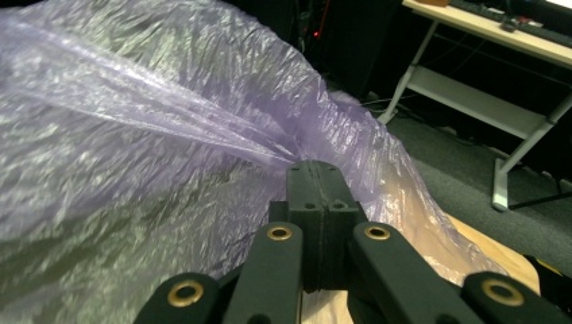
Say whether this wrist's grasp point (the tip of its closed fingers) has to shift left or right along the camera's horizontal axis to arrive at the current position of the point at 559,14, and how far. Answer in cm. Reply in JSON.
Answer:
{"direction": "right", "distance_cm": 124.7}

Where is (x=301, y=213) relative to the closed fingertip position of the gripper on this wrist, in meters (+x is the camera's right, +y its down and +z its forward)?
(-0.005, 0.007, -0.034)

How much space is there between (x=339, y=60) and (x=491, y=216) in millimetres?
1236

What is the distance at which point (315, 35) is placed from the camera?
1.984 metres

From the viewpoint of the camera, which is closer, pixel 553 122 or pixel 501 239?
pixel 501 239

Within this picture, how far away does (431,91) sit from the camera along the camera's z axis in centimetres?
177.5

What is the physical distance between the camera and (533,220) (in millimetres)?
1489

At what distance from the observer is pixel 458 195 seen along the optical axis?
152.4 cm

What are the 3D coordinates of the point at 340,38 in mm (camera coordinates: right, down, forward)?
(348, -777, 1842)

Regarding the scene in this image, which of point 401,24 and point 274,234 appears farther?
point 401,24

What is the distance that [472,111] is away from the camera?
1711 millimetres

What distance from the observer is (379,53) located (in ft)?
5.154

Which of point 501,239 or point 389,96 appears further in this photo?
point 389,96

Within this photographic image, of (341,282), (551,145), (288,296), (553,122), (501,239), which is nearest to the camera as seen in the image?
(288,296)

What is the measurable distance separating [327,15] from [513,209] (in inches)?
61.53

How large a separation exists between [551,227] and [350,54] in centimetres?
140.3

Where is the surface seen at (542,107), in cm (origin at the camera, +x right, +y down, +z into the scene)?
(141.6, -30.0, 160.1)

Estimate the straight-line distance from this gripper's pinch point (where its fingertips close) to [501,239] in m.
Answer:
1.620

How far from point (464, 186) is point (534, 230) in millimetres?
359

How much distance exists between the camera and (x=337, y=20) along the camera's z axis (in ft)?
5.985

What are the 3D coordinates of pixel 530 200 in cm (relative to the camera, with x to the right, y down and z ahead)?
(135.1, 21.2, 160.1)

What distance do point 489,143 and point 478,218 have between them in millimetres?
741

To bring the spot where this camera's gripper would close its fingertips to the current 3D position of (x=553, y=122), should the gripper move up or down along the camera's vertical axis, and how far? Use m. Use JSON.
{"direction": "up", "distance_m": 0.210}

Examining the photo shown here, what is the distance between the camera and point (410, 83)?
5.914ft

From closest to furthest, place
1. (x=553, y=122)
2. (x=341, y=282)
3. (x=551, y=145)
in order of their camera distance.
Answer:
(x=341, y=282) < (x=553, y=122) < (x=551, y=145)

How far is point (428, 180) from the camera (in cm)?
156.9

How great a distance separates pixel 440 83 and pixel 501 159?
619 millimetres
